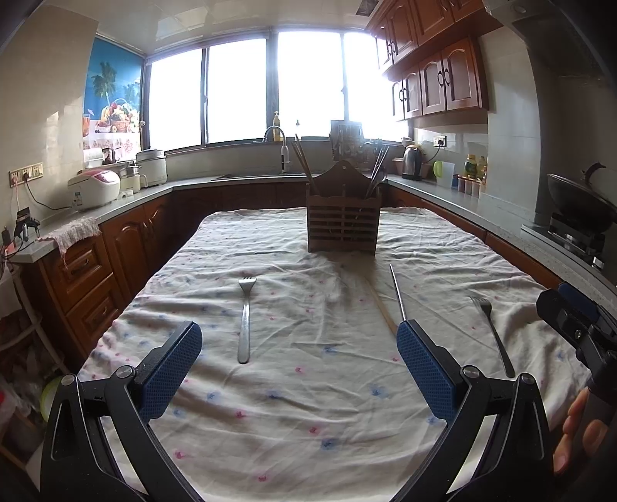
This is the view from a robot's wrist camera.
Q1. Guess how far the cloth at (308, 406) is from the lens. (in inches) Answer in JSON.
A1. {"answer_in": 7.0}

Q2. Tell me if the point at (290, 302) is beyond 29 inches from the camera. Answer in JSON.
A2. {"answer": false}

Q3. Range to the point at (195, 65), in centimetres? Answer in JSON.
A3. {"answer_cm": 163.5}

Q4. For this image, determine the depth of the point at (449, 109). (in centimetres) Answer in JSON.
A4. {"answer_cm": 94.3}

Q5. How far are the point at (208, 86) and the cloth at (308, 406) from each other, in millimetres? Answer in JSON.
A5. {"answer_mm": 2509}

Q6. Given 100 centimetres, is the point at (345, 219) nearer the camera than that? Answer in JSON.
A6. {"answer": true}

